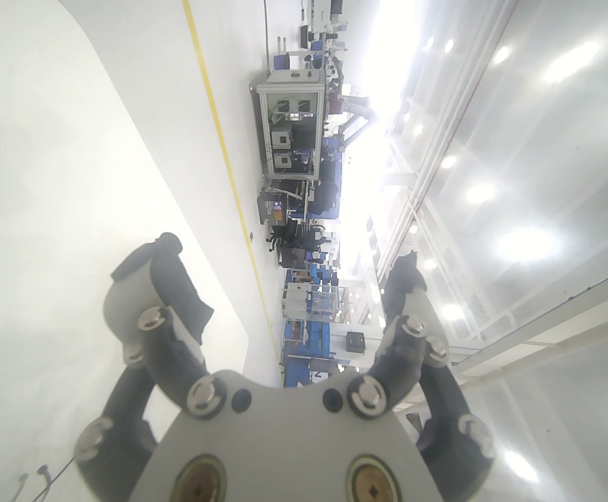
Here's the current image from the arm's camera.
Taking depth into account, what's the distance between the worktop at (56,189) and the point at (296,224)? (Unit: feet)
12.6
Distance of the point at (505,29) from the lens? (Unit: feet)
12.3
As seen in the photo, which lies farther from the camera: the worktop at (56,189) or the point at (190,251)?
point at (190,251)
